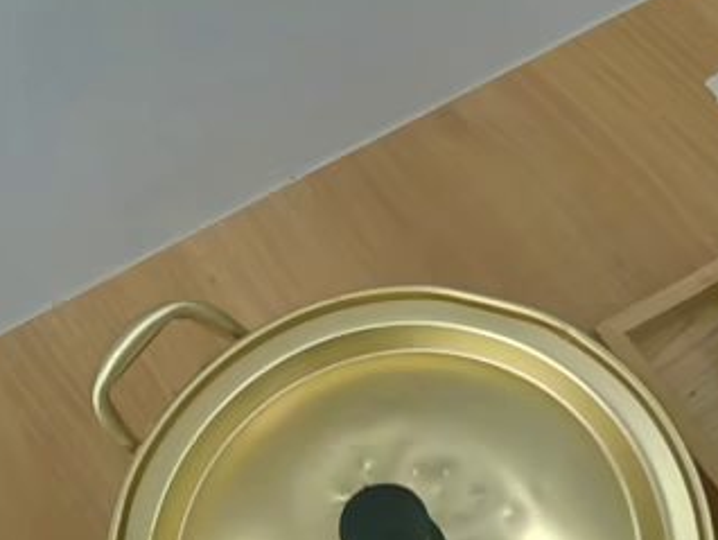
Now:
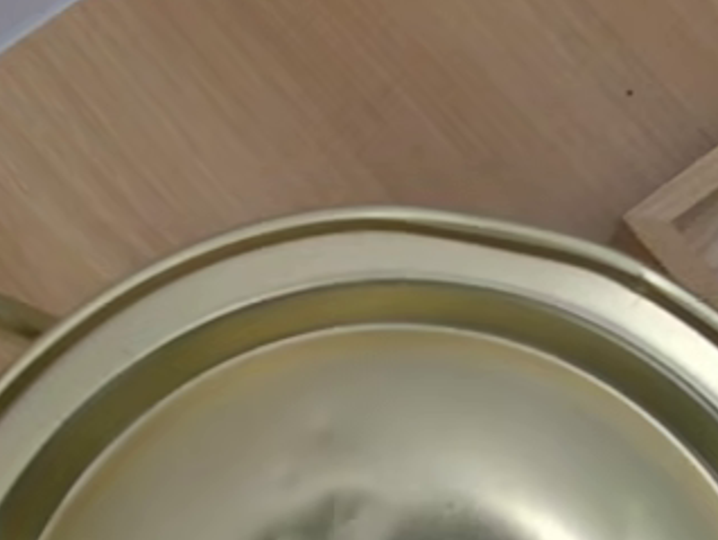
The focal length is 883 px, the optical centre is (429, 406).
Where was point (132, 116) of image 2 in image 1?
[303, 255]
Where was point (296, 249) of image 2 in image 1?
[385, 306]
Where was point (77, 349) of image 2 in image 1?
[264, 345]
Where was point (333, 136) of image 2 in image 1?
[424, 275]
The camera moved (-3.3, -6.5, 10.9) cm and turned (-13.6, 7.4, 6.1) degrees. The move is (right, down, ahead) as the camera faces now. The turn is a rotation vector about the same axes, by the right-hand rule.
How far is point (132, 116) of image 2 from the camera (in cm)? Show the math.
Match in image 1: (303, 255)
Lens distortion: small
Corrected for the turn = (303, 255) rotated by (13.6, -7.4, -6.1) degrees = (141, 40)
Shift in y = 40 - 116 = -76 px
Pixels from centre = 40 - 406 = -366 px
Depth = (focal length * move down - pixels from centre * move ahead) / shift = (883 * (-6.5) - (-366) * 10.9) / (-76) = (-5739.5 - (-3989.4)) / (-76) = -1750.1 / (-76) = 23.0 cm
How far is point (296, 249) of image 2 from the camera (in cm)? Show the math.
Match in image 1: (385, 306)
Lens distortion: small
Corrected for the turn = (385, 306) rotated by (13.6, -7.4, -6.1) degrees = (240, 92)
Shift in y = 92 - 249 = -157 px
Pixels from centre = 92 - 406 = -314 px
Depth = (focal length * move down - pixels from centre * move ahead) / shift = (883 * (-6.5) - (-314) * 10.9) / (-157) = (-5739.5 - (-3422.6)) / (-157) = -2316.9 / (-157) = 14.8 cm
